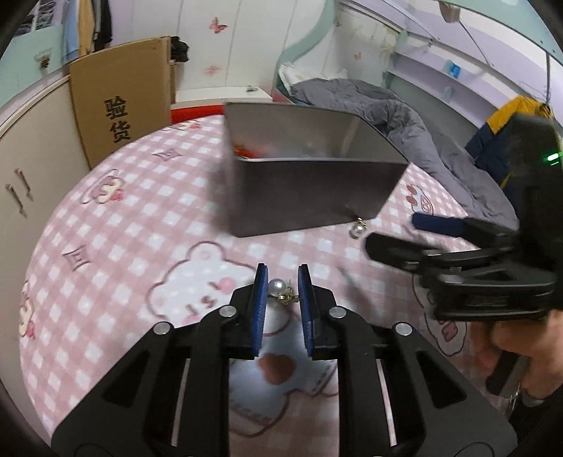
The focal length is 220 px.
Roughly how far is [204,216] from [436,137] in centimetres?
138.9

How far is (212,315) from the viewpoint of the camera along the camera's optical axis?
7.5cm

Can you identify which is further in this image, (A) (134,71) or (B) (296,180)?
(A) (134,71)

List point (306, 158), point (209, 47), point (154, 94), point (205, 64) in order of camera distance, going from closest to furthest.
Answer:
point (306, 158) → point (154, 94) → point (209, 47) → point (205, 64)

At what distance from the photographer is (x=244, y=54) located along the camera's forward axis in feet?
3.98

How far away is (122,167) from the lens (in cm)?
18.0

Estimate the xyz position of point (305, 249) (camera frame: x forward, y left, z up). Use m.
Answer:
(0.160, -0.016, -0.024)

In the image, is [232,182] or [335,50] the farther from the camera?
[335,50]

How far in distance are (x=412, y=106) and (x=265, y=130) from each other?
2078 mm

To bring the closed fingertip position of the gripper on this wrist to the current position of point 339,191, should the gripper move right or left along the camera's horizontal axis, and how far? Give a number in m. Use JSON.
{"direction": "right", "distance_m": 0.039}

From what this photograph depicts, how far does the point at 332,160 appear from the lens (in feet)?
0.41

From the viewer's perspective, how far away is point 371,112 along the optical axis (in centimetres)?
103.8

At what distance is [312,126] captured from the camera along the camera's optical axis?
0.20 m

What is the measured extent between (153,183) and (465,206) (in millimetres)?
812

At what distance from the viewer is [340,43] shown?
132.2cm

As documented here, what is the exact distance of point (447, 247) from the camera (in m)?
0.19

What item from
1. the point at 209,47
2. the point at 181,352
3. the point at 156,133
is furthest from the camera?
the point at 209,47

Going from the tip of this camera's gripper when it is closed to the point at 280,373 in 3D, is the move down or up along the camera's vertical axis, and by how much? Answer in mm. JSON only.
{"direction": "down", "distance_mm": 53}

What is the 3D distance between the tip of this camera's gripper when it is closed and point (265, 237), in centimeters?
3.8

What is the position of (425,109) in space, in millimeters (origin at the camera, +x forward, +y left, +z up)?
(1446, -1258, 957)

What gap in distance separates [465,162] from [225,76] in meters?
1.66

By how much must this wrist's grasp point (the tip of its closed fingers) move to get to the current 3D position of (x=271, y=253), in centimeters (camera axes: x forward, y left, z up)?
(2.2, 0.8, 0.9)

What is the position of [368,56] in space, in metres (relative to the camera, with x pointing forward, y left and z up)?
(1.469, -0.776, 1.467)

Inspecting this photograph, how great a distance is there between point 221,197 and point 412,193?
0.23m

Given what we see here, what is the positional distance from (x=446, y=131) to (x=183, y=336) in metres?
2.01

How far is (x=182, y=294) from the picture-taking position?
0.12 m
